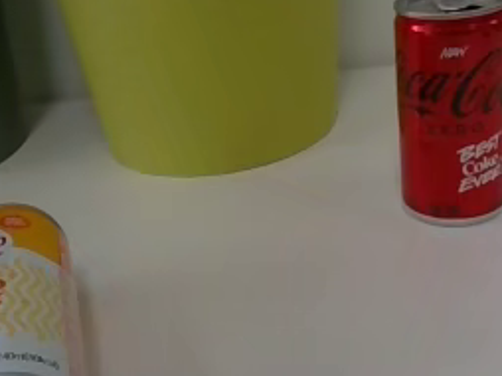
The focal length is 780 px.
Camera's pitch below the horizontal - 26 degrees
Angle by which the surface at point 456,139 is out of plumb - 1 degree
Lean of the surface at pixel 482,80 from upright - 0 degrees
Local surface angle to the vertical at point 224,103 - 3 degrees
